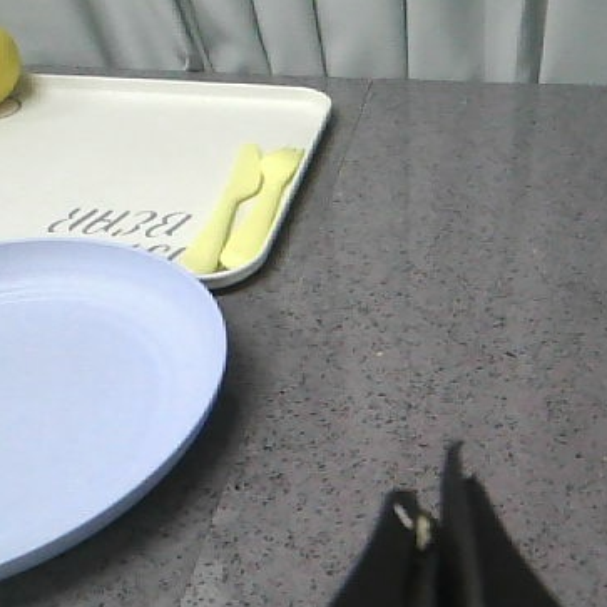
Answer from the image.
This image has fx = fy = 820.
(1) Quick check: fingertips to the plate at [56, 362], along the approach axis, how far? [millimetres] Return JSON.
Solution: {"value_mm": 285}
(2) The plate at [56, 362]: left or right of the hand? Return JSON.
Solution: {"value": "left"}
